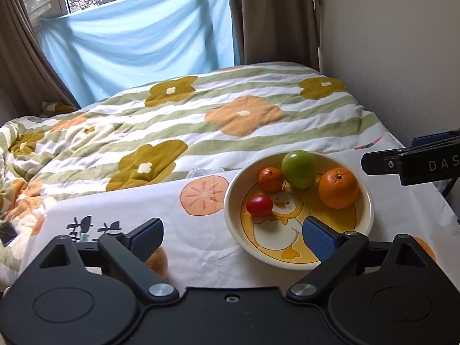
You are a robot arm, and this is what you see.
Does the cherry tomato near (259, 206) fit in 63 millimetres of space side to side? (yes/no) Yes.
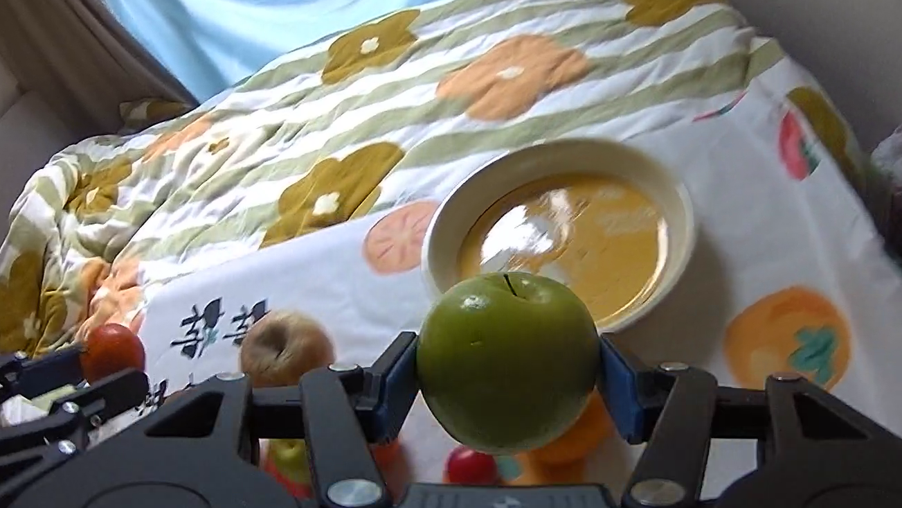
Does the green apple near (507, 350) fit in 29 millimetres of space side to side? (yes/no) No.
